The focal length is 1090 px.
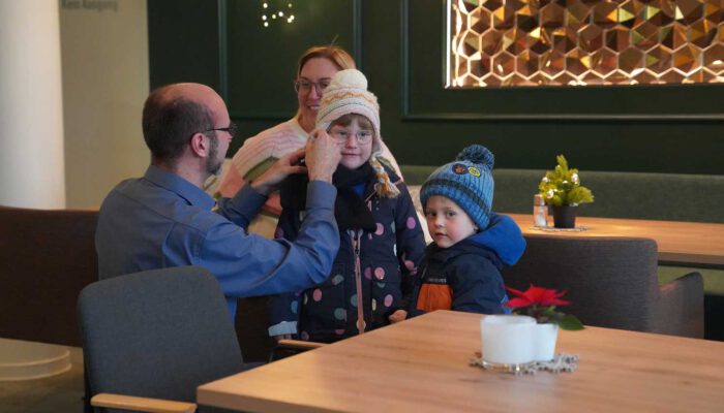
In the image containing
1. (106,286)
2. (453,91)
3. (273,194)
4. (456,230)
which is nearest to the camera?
(106,286)

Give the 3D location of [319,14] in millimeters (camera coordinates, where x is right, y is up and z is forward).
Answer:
(-267, 1192, 6754)

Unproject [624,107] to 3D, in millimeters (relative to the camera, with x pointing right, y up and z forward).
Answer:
(1412, 532, 5855)

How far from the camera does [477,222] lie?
2.93m

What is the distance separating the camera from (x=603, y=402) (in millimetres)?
1776

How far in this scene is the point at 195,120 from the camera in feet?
9.09

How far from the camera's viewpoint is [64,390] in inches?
200

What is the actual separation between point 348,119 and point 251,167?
63 cm

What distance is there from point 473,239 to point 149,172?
853 millimetres

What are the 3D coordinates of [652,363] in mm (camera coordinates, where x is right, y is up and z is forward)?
(547, -297, 2049)

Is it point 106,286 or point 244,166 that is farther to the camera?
point 244,166

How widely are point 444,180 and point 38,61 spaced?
3.07 metres

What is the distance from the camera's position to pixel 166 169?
2.76 meters

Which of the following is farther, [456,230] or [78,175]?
[78,175]

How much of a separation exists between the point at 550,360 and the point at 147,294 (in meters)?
0.89

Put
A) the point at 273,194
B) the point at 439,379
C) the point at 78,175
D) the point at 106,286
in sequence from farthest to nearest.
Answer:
1. the point at 78,175
2. the point at 273,194
3. the point at 106,286
4. the point at 439,379

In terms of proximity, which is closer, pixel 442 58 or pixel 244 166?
pixel 244 166

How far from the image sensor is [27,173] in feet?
17.4

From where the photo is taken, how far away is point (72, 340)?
4.23m

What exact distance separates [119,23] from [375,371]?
5876mm

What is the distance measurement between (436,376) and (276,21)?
5219mm

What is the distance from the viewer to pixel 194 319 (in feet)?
8.05

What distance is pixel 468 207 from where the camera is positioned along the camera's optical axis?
9.47 feet
